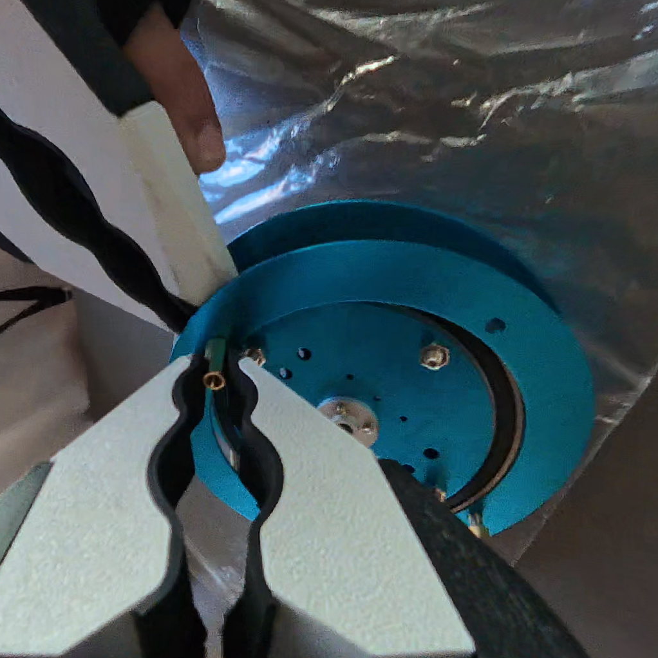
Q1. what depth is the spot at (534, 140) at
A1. I'd estimate 162 mm.

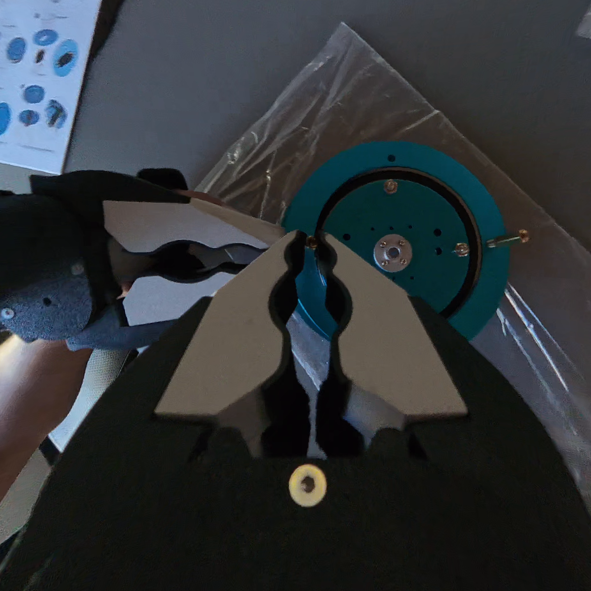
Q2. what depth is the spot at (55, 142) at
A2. I'd estimate 342 mm.

